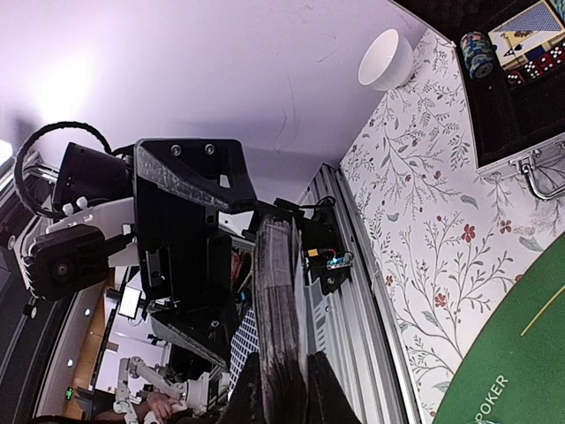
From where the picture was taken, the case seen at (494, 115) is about 26 centimeters away.
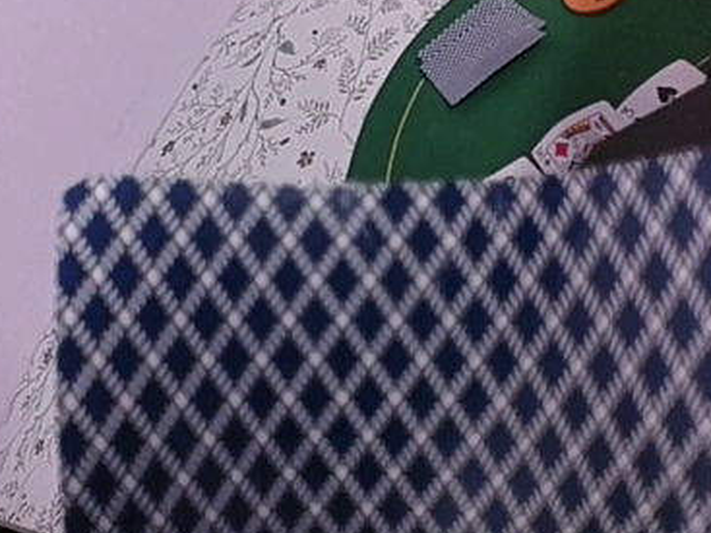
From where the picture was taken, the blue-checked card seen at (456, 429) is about 5 centimeters away.
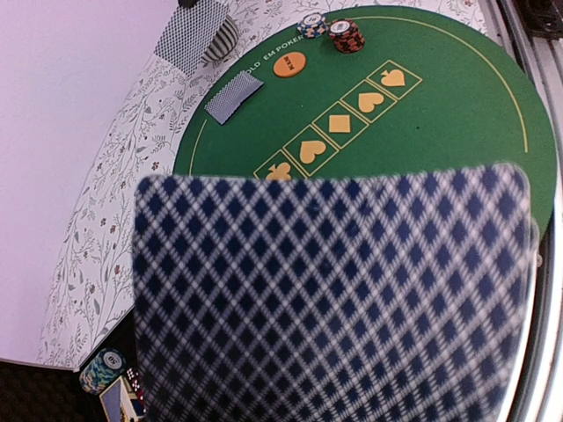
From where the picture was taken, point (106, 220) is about 46 centimeters away.
